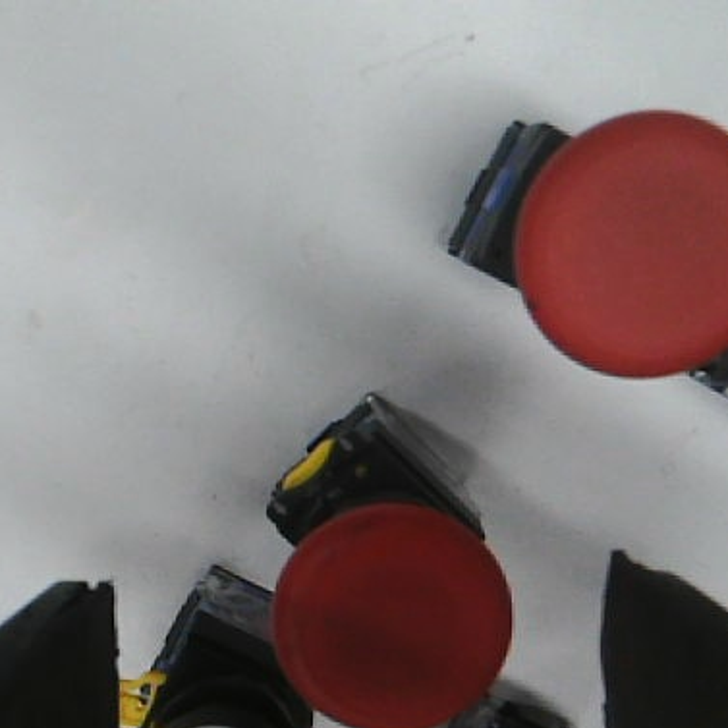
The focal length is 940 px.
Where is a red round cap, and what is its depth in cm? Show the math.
Location: (649, 221)
Edge pixels: (648, 112), (648, 375)
Span in pixels = 375 - 112 = 263 px
Actual span ≈ 3.8 cm
Depth = focal length · actual span / span in pixels = 940 · 3.8 / 263 = 13.6 cm
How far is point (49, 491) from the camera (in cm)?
22.2
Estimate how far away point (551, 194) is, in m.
0.136
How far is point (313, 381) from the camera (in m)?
0.217
